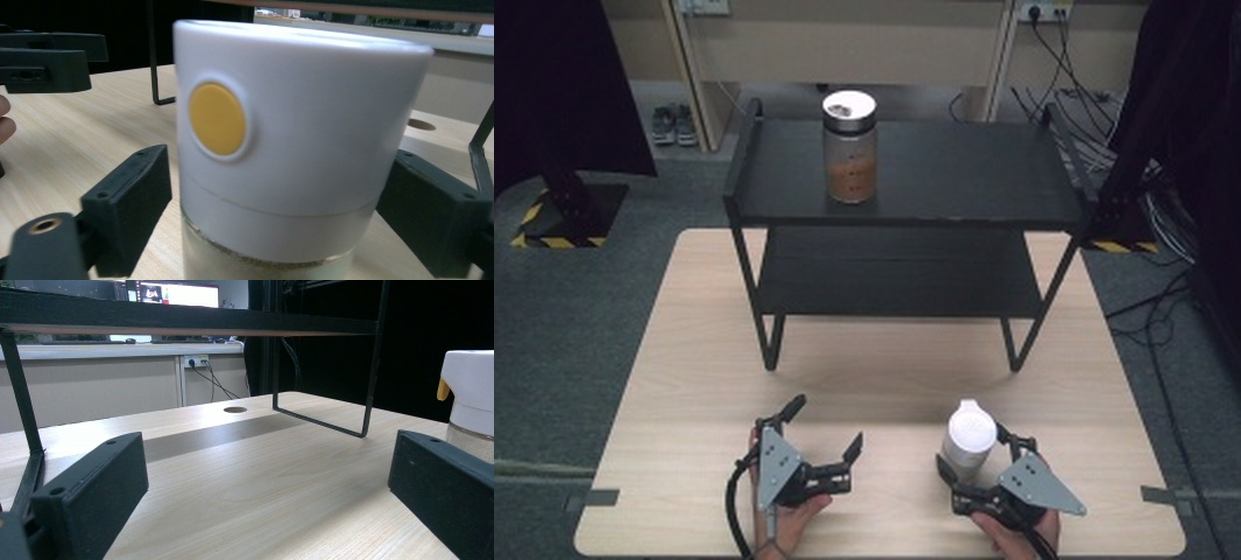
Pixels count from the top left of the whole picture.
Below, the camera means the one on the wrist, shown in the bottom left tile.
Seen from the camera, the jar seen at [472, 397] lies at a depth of 17.5 centimetres.
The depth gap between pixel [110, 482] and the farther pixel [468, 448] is 11.2 centimetres.
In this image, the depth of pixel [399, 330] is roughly 104.4 centimetres.
